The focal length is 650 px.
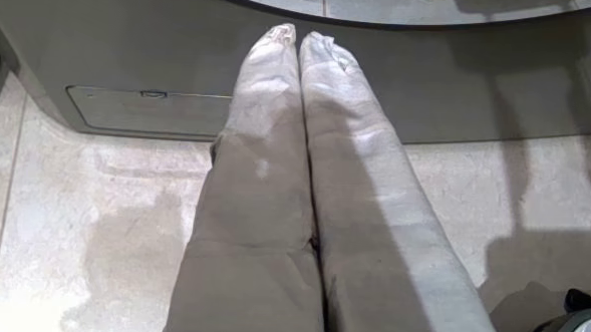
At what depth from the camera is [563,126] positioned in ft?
2.31

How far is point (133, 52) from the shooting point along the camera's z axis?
0.50 m

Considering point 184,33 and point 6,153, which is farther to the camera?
point 6,153

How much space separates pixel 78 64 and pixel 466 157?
1.412 feet

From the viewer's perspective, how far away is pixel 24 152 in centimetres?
70.4

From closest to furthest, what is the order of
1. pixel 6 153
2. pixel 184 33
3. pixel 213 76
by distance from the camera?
pixel 184 33 < pixel 213 76 < pixel 6 153

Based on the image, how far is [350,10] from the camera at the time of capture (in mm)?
415

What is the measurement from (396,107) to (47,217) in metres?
0.38

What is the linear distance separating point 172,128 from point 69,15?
23.4 cm

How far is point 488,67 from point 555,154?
0.25m

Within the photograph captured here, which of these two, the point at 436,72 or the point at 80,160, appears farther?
the point at 80,160

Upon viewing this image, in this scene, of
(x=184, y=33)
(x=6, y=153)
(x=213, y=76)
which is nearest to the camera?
(x=184, y=33)

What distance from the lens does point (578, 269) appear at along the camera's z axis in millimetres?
722

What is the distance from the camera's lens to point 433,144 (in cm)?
73.9

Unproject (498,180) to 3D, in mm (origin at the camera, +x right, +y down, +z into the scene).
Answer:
(218, 13, 741)

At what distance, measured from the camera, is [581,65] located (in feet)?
1.83

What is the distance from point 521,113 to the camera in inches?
26.02

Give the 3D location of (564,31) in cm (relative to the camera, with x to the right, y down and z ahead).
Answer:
(19.7, -10.0, 49.6)

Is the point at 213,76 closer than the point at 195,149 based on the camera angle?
Yes

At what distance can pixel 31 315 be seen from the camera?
662mm

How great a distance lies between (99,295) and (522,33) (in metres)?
0.47

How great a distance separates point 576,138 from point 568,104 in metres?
0.13

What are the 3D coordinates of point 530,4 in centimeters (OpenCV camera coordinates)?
(14.0, -9.7, 39.8)
